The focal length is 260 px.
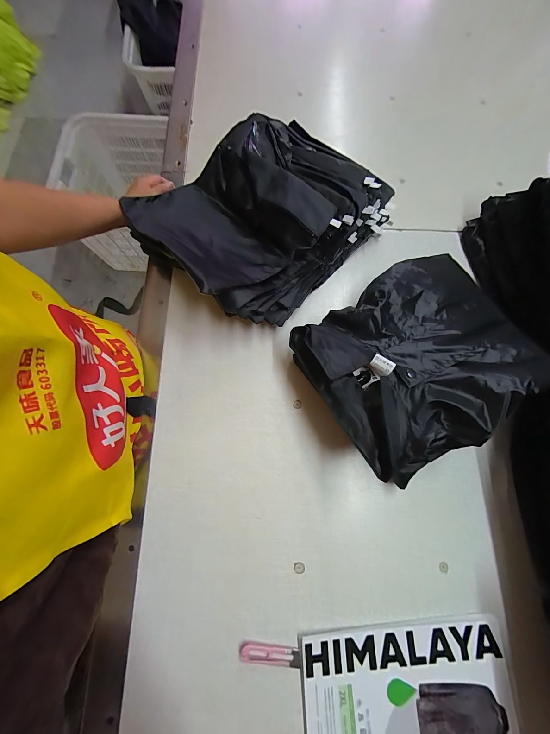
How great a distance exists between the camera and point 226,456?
421 millimetres

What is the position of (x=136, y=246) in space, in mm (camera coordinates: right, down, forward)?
(-619, -536, 1151)

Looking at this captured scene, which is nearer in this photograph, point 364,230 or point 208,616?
point 208,616

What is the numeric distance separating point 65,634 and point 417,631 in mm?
440

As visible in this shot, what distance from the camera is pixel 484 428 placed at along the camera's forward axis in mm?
345

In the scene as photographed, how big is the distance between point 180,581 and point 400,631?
1.063 feet

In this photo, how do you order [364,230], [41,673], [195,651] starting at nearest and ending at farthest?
[41,673] → [195,651] → [364,230]

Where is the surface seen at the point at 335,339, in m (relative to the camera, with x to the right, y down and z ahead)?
(0.091, -0.041, 0.385)

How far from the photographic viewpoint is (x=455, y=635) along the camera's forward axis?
0.369 m

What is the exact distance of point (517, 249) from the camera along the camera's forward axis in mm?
443

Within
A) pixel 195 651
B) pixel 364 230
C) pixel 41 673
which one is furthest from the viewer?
pixel 364 230

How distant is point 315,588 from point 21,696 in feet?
1.117

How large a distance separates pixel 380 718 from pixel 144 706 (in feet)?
1.033

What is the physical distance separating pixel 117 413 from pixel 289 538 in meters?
0.313

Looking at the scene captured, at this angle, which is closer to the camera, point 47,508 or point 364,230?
point 47,508

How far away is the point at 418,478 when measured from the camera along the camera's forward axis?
424 mm

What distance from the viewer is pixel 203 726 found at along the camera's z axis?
1.111 feet

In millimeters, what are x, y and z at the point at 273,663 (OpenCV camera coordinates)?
(-2, 409, 355)

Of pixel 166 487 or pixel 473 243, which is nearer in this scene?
pixel 166 487

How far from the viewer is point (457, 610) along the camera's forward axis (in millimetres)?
379

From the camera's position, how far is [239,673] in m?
0.354

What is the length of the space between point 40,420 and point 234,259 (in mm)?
352

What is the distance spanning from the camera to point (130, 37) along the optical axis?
45.83 inches
